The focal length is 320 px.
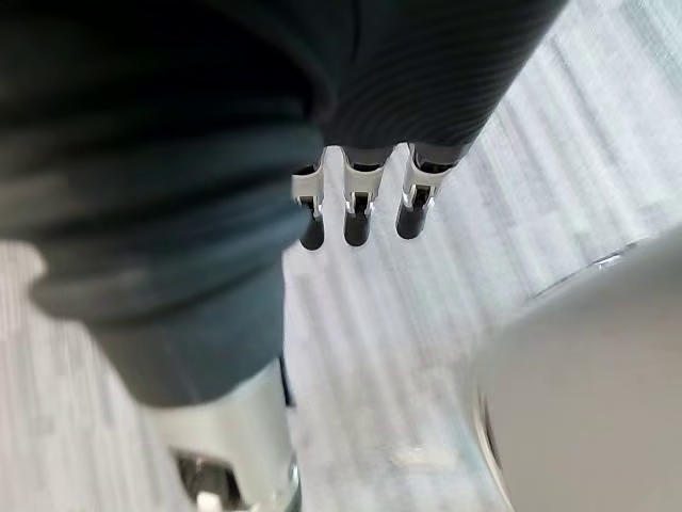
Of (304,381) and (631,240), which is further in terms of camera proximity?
(304,381)

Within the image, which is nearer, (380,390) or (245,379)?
(245,379)

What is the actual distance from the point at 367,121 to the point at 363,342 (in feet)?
1.941

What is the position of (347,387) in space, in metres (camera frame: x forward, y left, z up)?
(0.648, -0.032, -0.237)

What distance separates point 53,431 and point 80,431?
18.1 cm

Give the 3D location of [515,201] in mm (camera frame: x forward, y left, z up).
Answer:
(534, -304, 114)

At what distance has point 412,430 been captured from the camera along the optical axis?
0.591 meters

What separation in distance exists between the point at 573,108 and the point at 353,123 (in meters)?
0.614

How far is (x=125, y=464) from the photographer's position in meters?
0.938

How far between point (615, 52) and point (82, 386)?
61.36 inches

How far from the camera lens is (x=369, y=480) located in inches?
24.41

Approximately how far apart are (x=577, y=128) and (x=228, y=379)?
64.6cm

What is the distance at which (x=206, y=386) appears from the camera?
0.061 metres

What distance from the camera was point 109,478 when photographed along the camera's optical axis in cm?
97.0

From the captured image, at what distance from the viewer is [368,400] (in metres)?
0.629

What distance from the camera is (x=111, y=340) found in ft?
0.180

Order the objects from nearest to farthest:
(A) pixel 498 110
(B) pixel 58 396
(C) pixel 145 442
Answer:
(A) pixel 498 110 < (C) pixel 145 442 < (B) pixel 58 396

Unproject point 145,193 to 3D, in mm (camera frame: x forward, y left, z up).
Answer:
(44, 25, 10)

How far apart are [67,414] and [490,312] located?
1.355 meters

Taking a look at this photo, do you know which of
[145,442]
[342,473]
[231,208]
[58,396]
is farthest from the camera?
[58,396]

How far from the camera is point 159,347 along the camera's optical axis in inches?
2.18

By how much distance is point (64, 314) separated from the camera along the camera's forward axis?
0.053m

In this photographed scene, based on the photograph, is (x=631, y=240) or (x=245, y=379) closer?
(x=245, y=379)
